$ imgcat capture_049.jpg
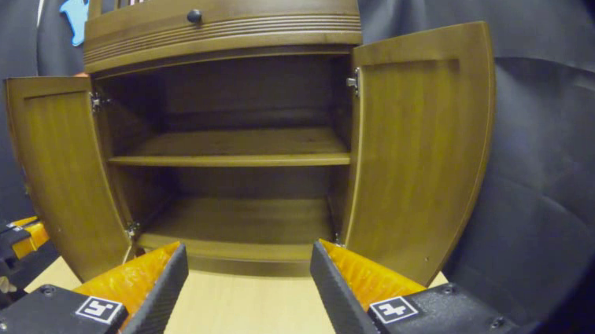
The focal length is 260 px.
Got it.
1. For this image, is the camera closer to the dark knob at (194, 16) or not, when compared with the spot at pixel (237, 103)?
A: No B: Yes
B: Yes
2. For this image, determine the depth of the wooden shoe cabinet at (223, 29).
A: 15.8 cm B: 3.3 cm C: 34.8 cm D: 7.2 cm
C: 34.8 cm
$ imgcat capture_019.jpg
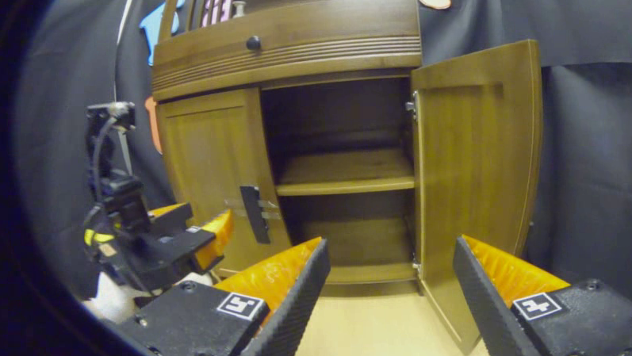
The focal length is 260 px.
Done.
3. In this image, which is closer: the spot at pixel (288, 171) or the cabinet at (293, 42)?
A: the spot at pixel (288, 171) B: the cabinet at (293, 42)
B: the cabinet at (293, 42)
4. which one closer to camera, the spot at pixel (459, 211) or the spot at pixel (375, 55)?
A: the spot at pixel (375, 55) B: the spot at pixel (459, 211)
B: the spot at pixel (459, 211)
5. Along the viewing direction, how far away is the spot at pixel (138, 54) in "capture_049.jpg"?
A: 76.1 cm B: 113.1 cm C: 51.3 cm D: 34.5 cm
D: 34.5 cm
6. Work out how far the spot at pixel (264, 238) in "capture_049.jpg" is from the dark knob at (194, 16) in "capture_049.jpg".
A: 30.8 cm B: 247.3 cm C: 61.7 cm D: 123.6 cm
C: 61.7 cm
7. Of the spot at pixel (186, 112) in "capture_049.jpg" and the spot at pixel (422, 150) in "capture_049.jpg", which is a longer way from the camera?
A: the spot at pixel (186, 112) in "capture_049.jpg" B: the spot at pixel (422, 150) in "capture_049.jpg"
A: the spot at pixel (186, 112) in "capture_049.jpg"
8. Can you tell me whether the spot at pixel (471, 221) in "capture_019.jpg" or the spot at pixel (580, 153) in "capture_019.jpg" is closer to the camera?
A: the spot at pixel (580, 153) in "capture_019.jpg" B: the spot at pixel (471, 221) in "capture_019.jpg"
B: the spot at pixel (471, 221) in "capture_019.jpg"
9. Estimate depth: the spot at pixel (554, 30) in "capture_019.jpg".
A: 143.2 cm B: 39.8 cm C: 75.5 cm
B: 39.8 cm
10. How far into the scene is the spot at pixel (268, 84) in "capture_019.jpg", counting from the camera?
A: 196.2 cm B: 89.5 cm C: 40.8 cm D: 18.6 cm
C: 40.8 cm
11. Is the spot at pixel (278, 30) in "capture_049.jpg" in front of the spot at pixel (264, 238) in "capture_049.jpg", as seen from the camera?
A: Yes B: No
A: Yes
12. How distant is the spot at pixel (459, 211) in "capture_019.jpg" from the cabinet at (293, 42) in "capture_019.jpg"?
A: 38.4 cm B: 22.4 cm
A: 38.4 cm
